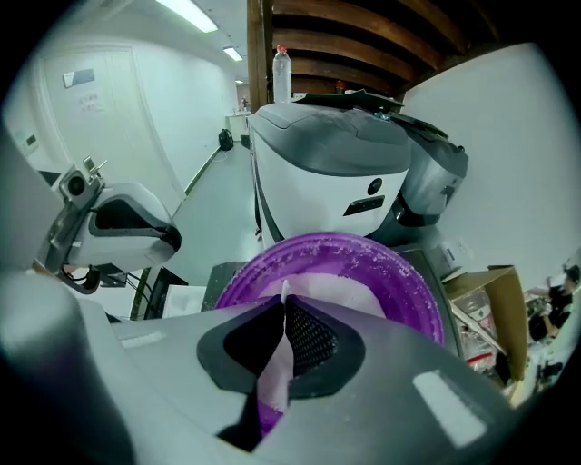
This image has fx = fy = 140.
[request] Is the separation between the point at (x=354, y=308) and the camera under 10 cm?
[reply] nope
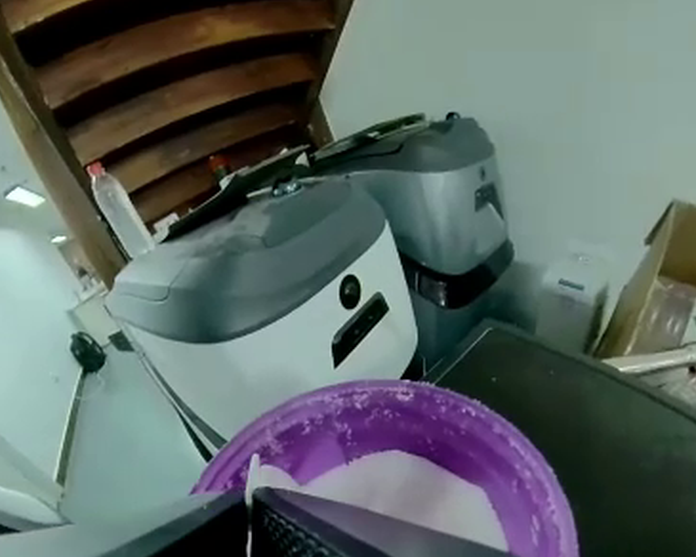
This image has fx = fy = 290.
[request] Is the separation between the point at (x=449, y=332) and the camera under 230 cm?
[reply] yep
